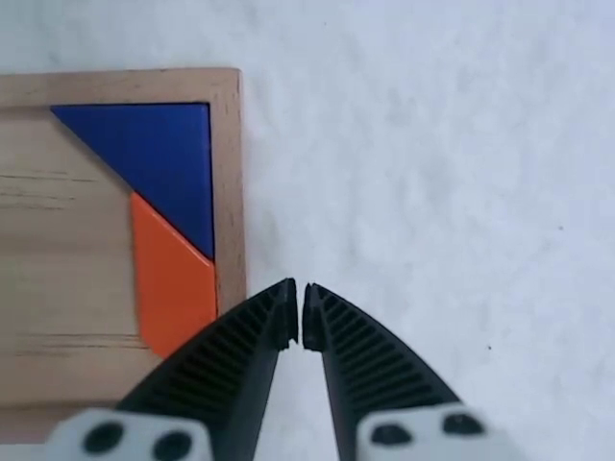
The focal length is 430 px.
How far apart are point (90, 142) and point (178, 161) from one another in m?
0.028

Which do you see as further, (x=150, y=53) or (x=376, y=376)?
(x=150, y=53)

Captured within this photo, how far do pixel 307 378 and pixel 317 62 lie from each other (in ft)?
0.351

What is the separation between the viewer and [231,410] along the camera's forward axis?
0.270 feet

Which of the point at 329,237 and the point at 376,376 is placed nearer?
the point at 376,376

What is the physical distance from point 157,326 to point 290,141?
0.077m

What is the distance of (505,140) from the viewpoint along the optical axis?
0.142 metres

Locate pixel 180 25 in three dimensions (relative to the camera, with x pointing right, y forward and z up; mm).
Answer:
(-44, 136, 64)

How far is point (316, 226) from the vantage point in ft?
0.478

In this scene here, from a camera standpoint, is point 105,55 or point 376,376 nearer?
point 376,376

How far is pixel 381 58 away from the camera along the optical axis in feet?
0.454

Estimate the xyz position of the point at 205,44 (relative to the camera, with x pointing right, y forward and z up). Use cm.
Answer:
(-3.6, 13.7, 5.9)

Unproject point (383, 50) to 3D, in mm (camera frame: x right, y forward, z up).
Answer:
(21, 138, 57)

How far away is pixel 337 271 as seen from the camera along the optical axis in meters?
0.148

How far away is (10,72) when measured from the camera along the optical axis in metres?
0.138

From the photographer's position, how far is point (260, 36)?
0.137 meters

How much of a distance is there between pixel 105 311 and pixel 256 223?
0.197 ft

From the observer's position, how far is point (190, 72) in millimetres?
133

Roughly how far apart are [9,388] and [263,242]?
0.103 m

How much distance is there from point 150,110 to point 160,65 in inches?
0.67

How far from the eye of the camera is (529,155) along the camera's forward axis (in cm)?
14.3
